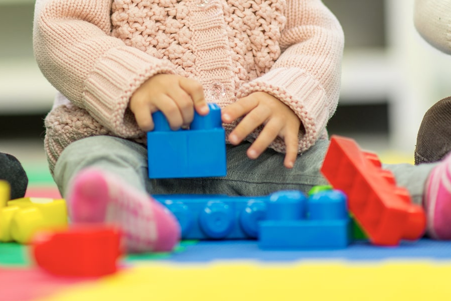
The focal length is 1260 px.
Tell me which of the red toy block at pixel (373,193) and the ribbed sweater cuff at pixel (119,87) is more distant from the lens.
ribbed sweater cuff
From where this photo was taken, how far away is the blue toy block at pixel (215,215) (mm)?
1070
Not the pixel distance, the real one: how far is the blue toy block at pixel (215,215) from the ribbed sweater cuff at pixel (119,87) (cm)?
18.8
